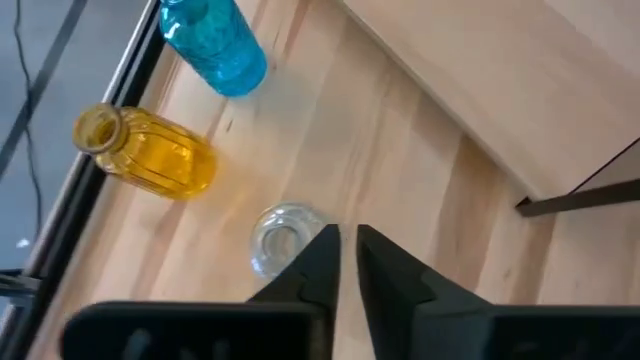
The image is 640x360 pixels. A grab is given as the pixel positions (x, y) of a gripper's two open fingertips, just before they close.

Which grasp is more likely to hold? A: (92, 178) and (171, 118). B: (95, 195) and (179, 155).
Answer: A

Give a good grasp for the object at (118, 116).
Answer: [[115, 101], [142, 193]]

